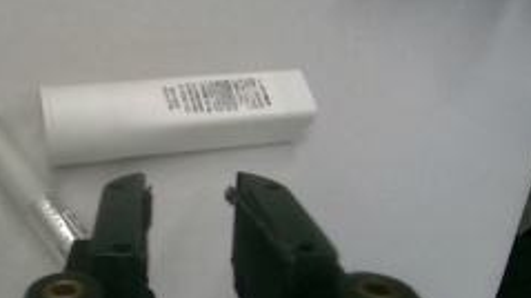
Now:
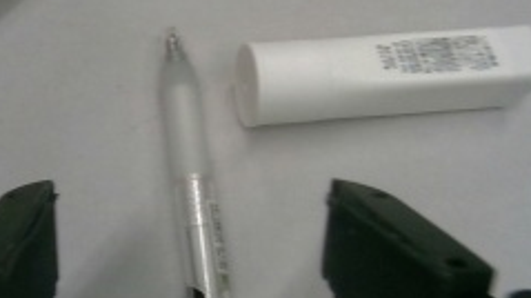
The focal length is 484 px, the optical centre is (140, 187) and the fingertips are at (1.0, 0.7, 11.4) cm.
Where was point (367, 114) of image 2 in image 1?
[163, 151]
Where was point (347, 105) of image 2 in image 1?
[139, 144]
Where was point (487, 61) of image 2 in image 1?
[262, 100]
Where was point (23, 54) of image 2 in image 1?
out of view
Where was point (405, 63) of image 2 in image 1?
[188, 103]
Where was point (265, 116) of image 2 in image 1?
[59, 157]
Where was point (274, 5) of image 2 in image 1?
[85, 51]
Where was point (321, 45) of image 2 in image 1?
[109, 88]
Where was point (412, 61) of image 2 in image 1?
[195, 101]
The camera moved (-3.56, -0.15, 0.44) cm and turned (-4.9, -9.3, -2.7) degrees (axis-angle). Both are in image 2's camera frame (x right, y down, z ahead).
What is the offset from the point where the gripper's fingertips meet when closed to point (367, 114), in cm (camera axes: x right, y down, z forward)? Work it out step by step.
Same point in image 1: (163, 151)
Lens distortion: small
Corrected for the turn = (163, 151) rotated by (4.9, 9.3, 2.7) degrees = (246, 111)
Parallax in x = 246 - 367 = -121 px
Pixels from centre = 246 - 140 = 106 px
Depth = (focal length × move right - pixels from centre × move ahead) / parallax = (484 × (-3.56) - 106 × 0.44) / (-121) = (-1723.04 - 46.64) / (-121) = -1769.68 / (-121) = 14.6 cm
Right of the camera = (x - centre x) × depth / focal length = (367 - 140) × 14.6 / 484 = 6.8 cm
Down from the camera = (y - centre y) × depth / focal length = (114 - 187) × 14.6 / 484 = -2.2 cm
Offset = (right, down, depth) - fingertips = (6.8, -2.2, 14.6) - (1.0, 0.7, 11.4) = (5.8, -2.9, 3.2) cm
If I closed now, would that point be between the fingertips? no
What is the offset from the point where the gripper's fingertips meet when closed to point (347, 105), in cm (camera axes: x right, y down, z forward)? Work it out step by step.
Same point in image 1: (139, 144)
Lens distortion: small
Corrected for the turn = (139, 144) rotated by (4.9, 9.3, 2.7) degrees = (222, 103)
Parallax in x = 222 - 347 = -125 px
Pixels from centre = 222 - 140 = 82 px
Depth = (focal length × move right - pixels from centre × move ahead) / parallax = (484 × (-3.56) - 82 × 0.44) / (-125) = (-1723.04 - 36.08) / (-125) = -1759.12 / (-125) = 14.1 cm
Right of the camera = (x - centre x) × depth / focal length = (347 - 140) × 14.1 / 484 = 6.0 cm
Down from the camera = (y - centre y) × depth / focal length = (105 - 187) × 14.1 / 484 = -2.4 cm
Offset = (right, down, depth) - fingertips = (6.0, -2.4, 14.1) - (1.0, 0.7, 11.4) = (5.0, -3.1, 2.7) cm
If I closed now, would that point be between the fingertips? no
